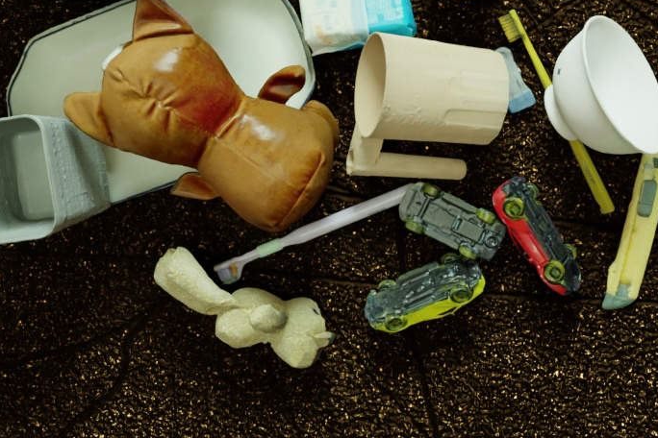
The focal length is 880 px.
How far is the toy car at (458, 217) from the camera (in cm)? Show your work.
Edges: (402, 197), (500, 245)
Physical size across the line of sight ≈ 9.2 cm
Size in the image = √((500 − 402)² + (245 − 197)²) = 109 px
Distance = focal length × physical size ÷ size in the image = 880 × 9.2 ÷ 109 = 74.3 cm
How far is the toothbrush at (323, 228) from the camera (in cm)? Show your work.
Edges: (215, 273), (411, 186)
Physical size across the line of sight ≈ 18.5 cm
Size in the image = √((411 − 215)² + (273 − 186)²) = 214 px
Distance = focal length × physical size ÷ size in the image = 880 × 18.5 ÷ 214 = 76.1 cm
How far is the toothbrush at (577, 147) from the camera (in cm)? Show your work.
Edges: (506, 14), (607, 214)
Physical size across the line of sight ≈ 19.0 cm
Size in the image = √((607 − 506)² + (214 − 14)²) = 224 px
Distance = focal length × physical size ÷ size in the image = 880 × 19.0 ÷ 224 = 74.6 cm
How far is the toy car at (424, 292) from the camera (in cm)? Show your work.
Edges: (366, 318), (480, 269)
Physical size across the line of sight ≈ 10.5 cm
Size in the image = √((480 − 366)² + (318 − 269)²) = 124 px
Distance = focal length × physical size ÷ size in the image = 880 × 10.5 ÷ 124 = 74.5 cm
